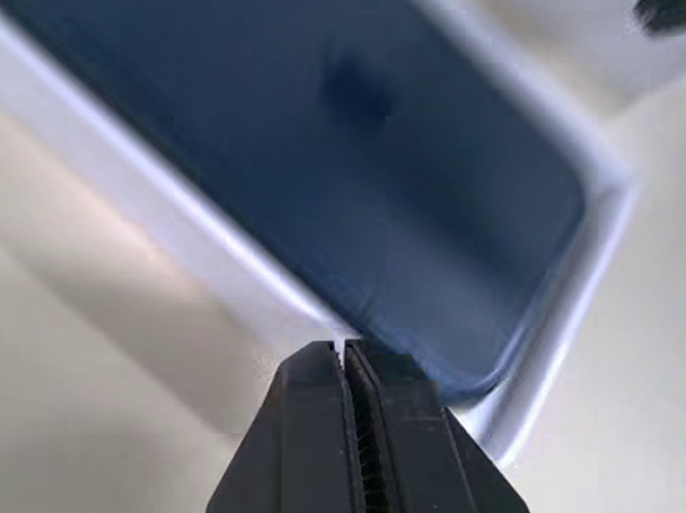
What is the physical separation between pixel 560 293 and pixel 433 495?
9.3cm

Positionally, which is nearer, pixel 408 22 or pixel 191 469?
pixel 191 469

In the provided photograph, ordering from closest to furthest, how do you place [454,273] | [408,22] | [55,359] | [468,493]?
[468,493] → [55,359] → [454,273] → [408,22]

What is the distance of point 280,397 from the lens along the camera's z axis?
0.077 metres

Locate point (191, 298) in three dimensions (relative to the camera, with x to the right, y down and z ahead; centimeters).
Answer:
(-2.7, 0.8, 11.5)

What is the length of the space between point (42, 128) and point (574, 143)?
0.410 ft

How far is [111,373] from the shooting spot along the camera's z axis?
0.106 meters

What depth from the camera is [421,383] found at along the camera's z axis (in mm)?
79

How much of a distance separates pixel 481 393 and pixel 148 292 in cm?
6.4

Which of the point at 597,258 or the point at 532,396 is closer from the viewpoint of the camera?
the point at 532,396

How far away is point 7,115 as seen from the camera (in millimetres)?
109

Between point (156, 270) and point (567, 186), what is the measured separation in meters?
0.101

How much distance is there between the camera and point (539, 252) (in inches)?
5.76

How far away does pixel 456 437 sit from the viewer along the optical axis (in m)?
0.072

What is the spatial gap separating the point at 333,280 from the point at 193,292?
0.083ft

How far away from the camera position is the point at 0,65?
0.349ft

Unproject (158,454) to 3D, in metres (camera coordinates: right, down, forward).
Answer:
(-0.031, 0.033, 0.105)

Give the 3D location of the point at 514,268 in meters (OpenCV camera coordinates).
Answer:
(0.035, 0.003, 0.139)

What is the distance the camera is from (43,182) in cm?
11.0

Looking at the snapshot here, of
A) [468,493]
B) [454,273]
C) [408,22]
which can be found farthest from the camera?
[408,22]

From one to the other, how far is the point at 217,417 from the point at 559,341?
0.073 meters

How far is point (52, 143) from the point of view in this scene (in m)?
0.111

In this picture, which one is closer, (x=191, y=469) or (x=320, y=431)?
(x=320, y=431)
